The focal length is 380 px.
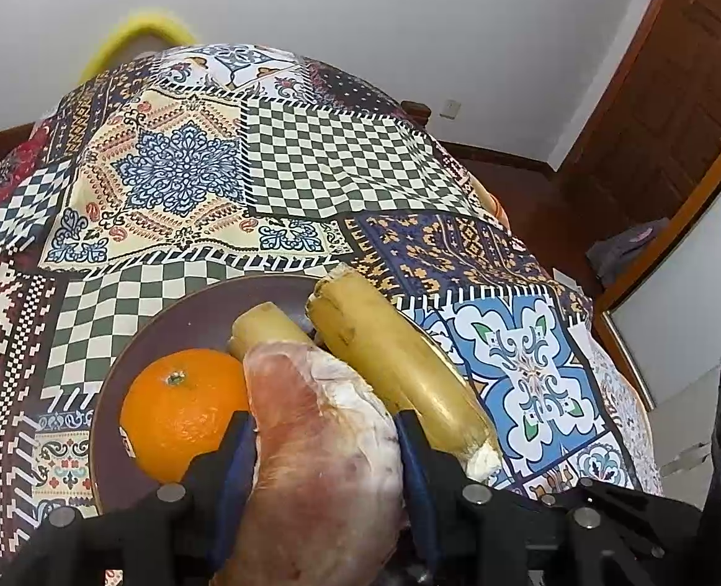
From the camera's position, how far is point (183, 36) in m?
0.917

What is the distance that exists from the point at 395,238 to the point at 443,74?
4.707 feet

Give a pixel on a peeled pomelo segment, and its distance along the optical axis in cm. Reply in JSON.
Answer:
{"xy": [321, 483], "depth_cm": 9.3}

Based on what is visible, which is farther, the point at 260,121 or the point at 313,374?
the point at 260,121

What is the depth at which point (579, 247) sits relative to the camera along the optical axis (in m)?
1.652

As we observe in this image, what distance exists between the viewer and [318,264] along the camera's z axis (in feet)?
0.927

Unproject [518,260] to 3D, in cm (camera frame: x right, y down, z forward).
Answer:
(17.3, -3.8, 39.2)

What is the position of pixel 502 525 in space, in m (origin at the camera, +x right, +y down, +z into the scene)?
(0.030, 0.046, 0.064)

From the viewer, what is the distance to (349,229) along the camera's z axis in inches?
12.75

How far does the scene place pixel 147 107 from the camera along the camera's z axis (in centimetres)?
31.4

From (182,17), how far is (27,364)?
4.013 feet

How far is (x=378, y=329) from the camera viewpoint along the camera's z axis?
0.165m

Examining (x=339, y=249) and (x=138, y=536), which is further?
(x=339, y=249)

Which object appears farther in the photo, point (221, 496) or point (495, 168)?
point (495, 168)

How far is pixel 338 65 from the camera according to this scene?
123.8 cm

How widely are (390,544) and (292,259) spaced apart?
224 mm

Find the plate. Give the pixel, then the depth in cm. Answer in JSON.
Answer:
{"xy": [110, 409], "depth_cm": 14.2}

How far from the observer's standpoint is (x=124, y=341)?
0.177 metres

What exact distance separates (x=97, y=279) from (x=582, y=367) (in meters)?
0.373
